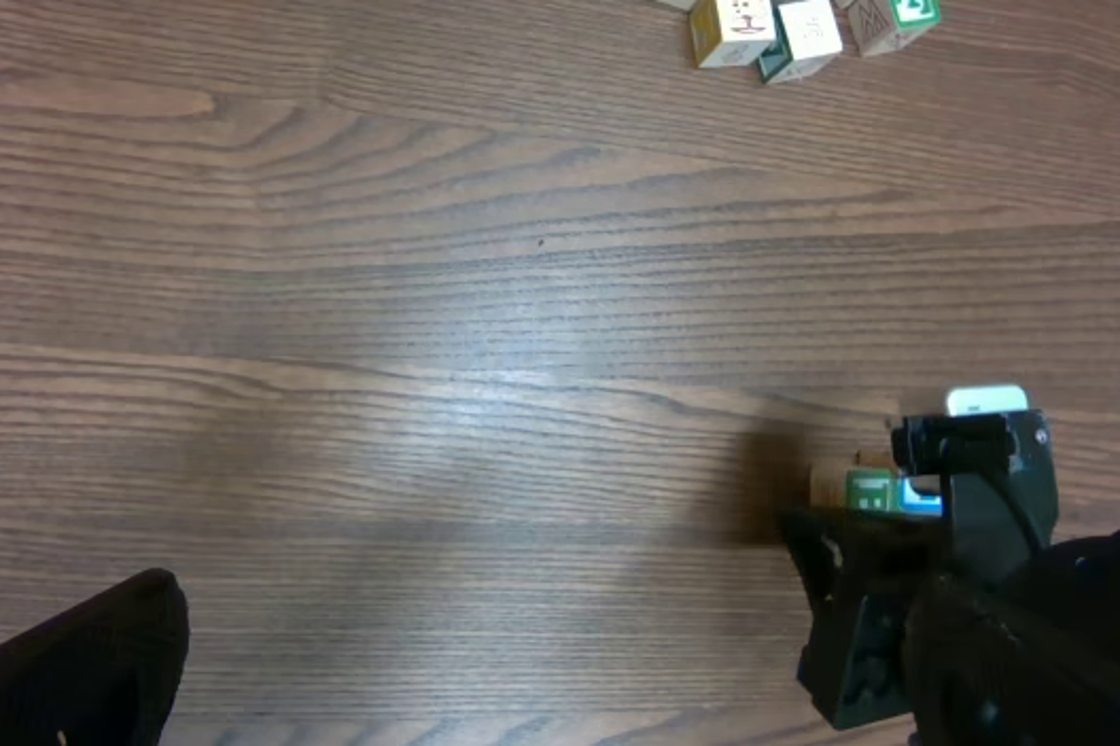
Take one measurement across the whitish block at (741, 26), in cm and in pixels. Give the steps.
Real size ≈ 4.1 cm
Edges: (692, 26), (773, 26)
Size in the image = 773 - 692 = 81 px
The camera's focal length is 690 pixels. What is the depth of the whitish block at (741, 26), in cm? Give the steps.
Distance = focal length * real size / size in the image = 690 * 4.1 / 81 = 34.9 cm
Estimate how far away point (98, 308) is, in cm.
29.9
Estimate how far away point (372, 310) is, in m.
0.324
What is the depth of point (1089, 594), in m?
0.167
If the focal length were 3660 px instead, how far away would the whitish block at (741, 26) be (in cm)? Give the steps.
Distance = focal length * real size / size in the image = 3660 * 4.1 / 81 = 185.3 cm
